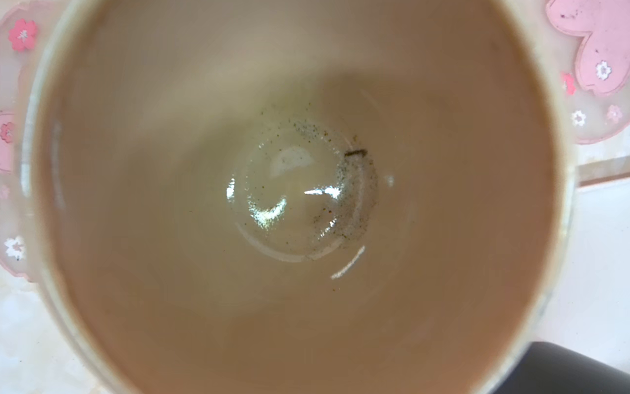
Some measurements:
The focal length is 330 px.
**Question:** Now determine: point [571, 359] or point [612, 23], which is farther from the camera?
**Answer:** point [612, 23]

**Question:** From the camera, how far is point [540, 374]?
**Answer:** 6.2 inches

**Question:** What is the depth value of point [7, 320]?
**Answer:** 7.5 inches

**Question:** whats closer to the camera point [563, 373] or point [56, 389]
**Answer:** point [563, 373]

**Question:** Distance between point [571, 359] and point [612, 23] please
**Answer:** 7.7 inches

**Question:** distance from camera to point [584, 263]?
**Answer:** 8.7 inches

